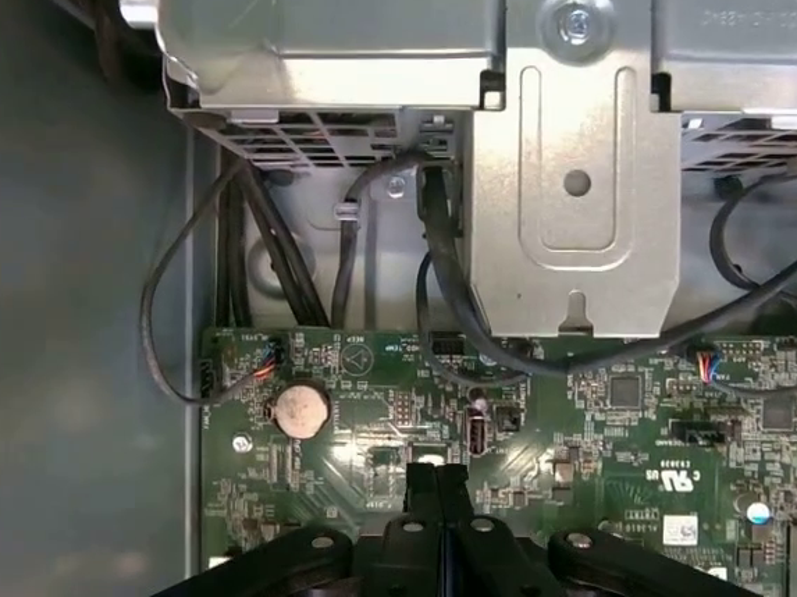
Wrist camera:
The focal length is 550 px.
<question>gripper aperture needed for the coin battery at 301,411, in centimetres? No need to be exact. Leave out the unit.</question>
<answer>2</answer>
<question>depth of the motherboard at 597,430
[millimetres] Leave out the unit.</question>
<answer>210</answer>
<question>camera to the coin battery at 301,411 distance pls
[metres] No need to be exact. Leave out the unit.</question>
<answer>0.21</answer>
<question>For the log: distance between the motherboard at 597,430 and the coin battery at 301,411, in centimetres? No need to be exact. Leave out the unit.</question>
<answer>11</answer>
